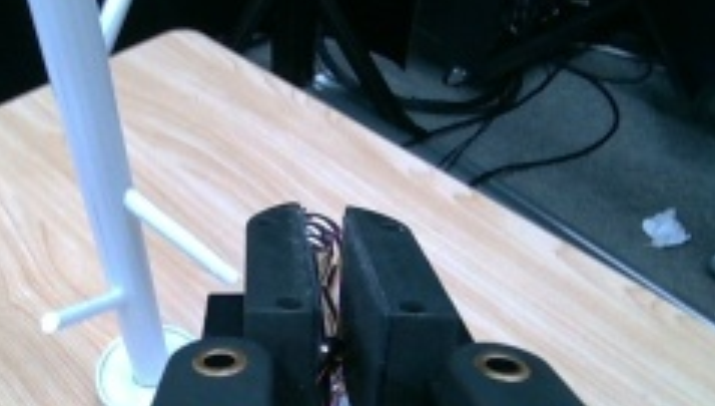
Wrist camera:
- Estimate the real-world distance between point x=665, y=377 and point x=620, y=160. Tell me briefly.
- Around 1.27m.
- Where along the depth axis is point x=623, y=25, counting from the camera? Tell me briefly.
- Close to 1.92m.
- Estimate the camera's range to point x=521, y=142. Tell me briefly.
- Estimated at 1.58m.
